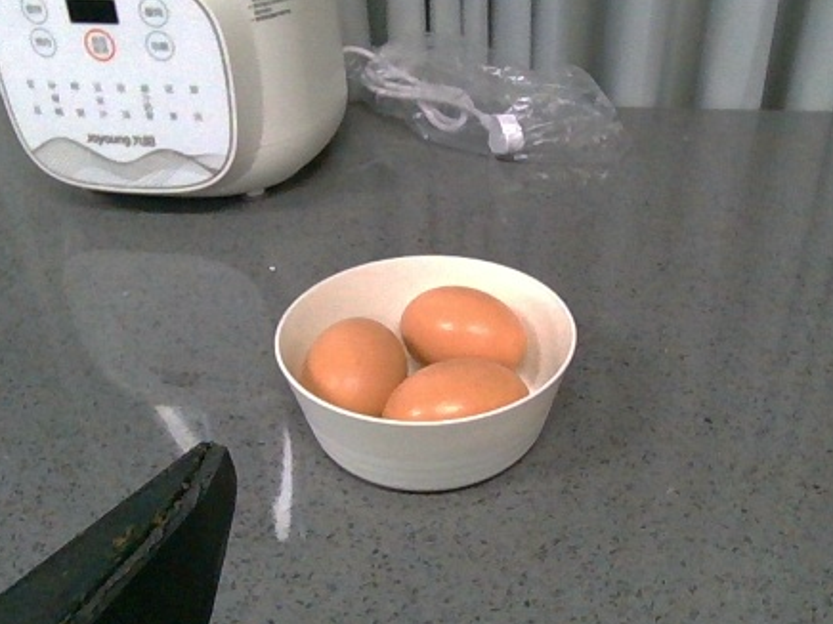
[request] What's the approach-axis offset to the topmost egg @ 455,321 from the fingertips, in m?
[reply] 0.201 meters
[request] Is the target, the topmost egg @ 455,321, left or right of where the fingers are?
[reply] Left
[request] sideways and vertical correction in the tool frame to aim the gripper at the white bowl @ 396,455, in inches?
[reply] Left: 1.3 inches; down: 4.5 inches
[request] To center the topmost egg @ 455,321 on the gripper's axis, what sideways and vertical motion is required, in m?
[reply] Left: 0.014 meters; down: 0.104 meters
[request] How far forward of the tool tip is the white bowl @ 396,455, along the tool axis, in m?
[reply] 0.130 meters
